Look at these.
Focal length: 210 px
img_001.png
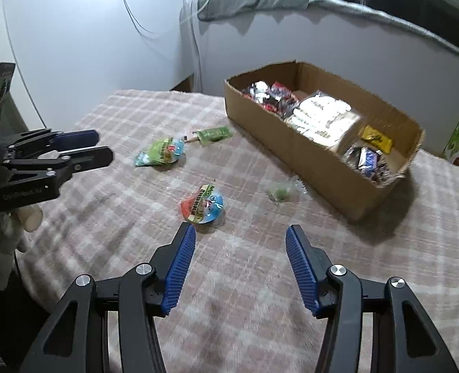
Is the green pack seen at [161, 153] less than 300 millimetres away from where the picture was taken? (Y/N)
Y
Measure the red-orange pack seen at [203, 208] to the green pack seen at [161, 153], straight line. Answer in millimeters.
around 105 millimetres
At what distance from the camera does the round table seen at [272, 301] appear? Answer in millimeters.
around 155 millimetres
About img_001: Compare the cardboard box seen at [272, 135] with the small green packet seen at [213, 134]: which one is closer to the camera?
the cardboard box
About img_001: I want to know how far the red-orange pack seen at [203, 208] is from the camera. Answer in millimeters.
around 202 millimetres
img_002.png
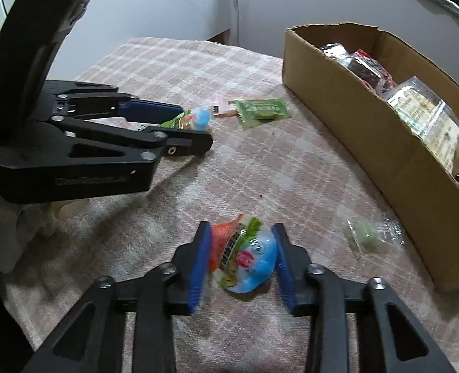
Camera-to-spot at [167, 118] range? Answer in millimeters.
around 168 millimetres
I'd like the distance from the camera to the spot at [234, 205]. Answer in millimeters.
around 139 millimetres
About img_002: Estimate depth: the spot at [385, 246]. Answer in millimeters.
around 112 millimetres
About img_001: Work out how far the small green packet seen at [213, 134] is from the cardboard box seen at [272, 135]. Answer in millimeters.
around 90 millimetres
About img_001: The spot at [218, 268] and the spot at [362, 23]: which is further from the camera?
the spot at [362, 23]
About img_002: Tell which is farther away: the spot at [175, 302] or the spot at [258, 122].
the spot at [258, 122]
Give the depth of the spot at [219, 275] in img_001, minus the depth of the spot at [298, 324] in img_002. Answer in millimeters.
78 millimetres
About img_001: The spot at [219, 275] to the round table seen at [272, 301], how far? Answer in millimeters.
around 51 millimetres
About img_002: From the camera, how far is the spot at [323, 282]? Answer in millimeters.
around 67 millimetres
